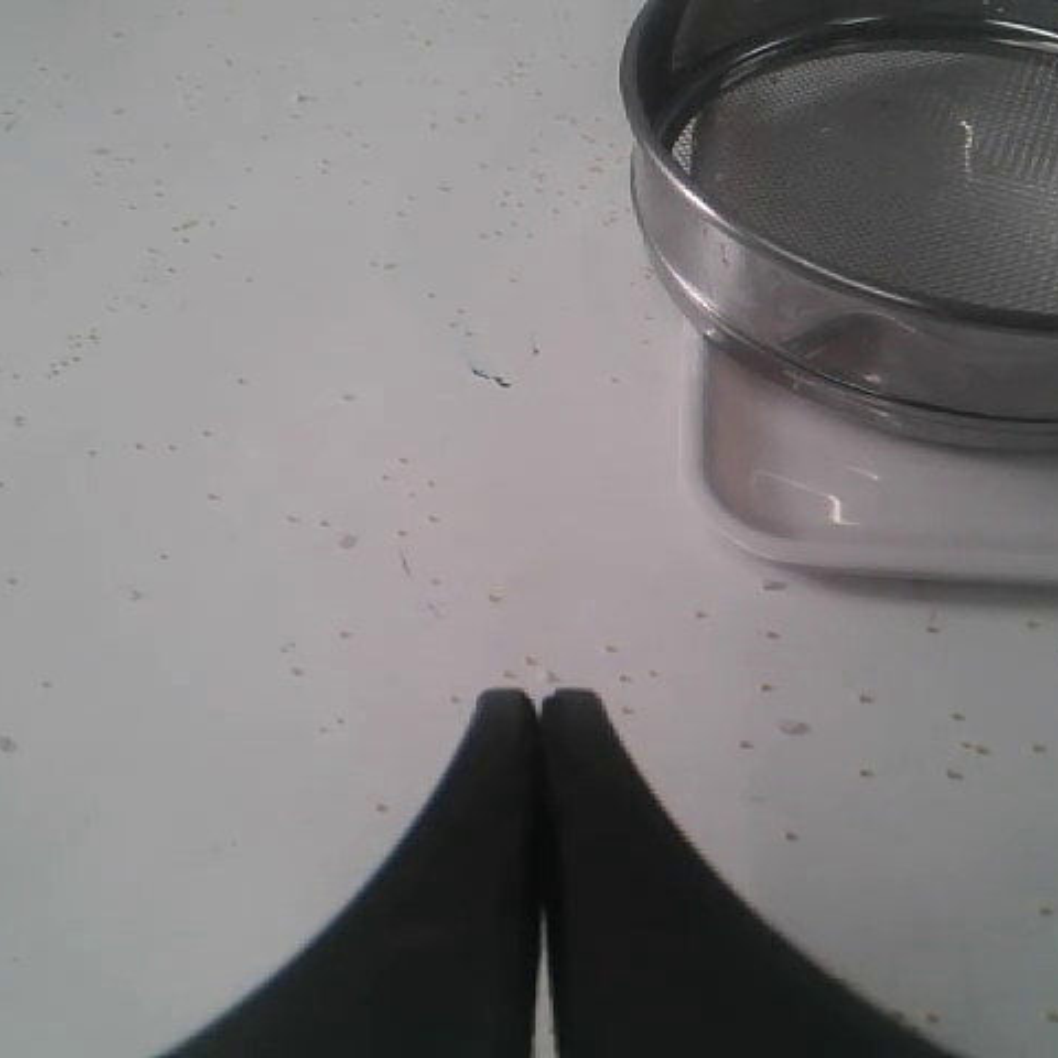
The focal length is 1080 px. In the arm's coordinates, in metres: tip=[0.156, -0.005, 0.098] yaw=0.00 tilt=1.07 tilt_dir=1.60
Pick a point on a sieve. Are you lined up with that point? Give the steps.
Sieve: at (944, 210)
Where the gripper would land if it went straight down: (558, 1041)
Gap right in the image ~ 0.122 m
Gap up in the image ~ 0.222 m
Image right, in the arm's axes = (cos(yaw), sin(yaw)) = (cos(0.00), sin(0.00)) = (1.000, 0.000)
Image up, in the arm's axes = (-sin(yaw), cos(yaw)) = (0.000, 1.000)
Move = gap right * image right + gap up * image up = 0.122 * (1.000, 0.000) + 0.222 * (0.000, 1.000) = (0.122, 0.222) m
Goal = tip + move = (0.156, -0.005) + (0.122, 0.222) = (0.278, 0.217) m
Distance to move = sqrt(0.122**2 + 0.222**2) = 0.253 m
Lined up (within 0.02 m)? 0.253 >= 0.02, so no
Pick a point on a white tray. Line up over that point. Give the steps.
White tray: at (812, 490)
Where the gripper would land if it went straight down: (558, 1041)
Gap right in the image ~ 0.069 m
Gap up in the image ~ 0.128 m
Image right, in the arm's axes = (cos(yaw), sin(yaw)) = (cos(0.00), sin(0.00)) = (1.000, 0.000)
Image up, in the arm's axes = (-sin(yaw), cos(yaw)) = (0.000, 1.000)
Move = gap right * image right + gap up * image up = 0.069 * (1.000, 0.000) + 0.128 * (0.000, 1.000) = (0.069, 0.128) m
Goal = tip + move = (0.156, -0.005) + (0.069, 0.128) = (0.225, 0.123) m
Distance to move = sqrt(0.069**2 + 0.128**2) = 0.145 m
Lined up before the move (within 0.02 m)? 0.145 >= 0.02, so no
